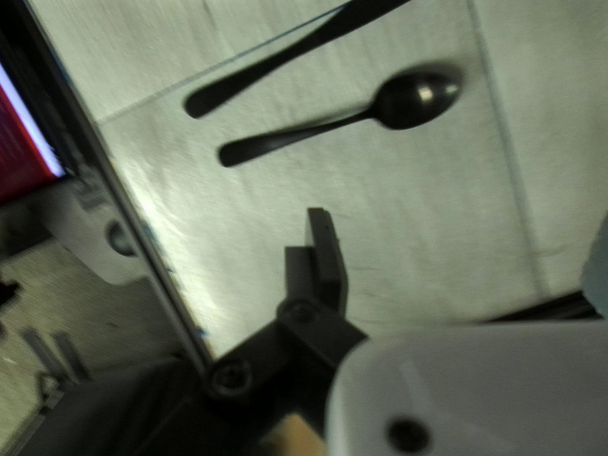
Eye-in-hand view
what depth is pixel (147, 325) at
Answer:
1498 millimeters.
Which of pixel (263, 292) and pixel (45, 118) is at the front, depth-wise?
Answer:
Pixel (45, 118).
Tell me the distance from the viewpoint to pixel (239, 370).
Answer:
98 millimeters.
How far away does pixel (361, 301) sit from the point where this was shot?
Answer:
435 millimeters.
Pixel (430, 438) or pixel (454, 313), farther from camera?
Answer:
Pixel (454, 313).
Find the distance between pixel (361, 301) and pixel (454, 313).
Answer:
89 millimeters.
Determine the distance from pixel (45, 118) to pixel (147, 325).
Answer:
1256 millimeters.
